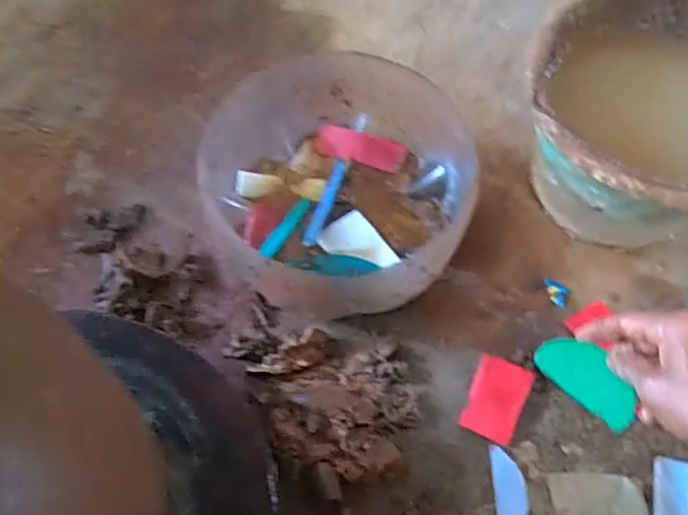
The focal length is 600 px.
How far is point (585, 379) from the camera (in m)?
0.47
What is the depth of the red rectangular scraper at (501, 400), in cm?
54.7
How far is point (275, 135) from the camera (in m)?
0.52
